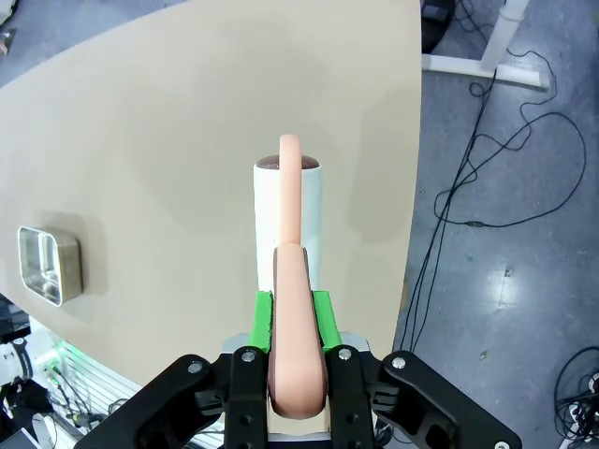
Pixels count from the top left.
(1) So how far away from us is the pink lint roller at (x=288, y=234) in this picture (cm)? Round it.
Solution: ~17 cm
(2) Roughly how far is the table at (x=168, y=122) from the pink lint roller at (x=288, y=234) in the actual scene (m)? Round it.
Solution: ~0.32 m
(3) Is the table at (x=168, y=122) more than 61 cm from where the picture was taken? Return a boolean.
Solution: false
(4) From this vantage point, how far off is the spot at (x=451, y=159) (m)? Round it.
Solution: ~1.04 m
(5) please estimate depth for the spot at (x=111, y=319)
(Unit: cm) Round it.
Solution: ~49 cm
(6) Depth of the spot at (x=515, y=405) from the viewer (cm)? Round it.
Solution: ~104 cm
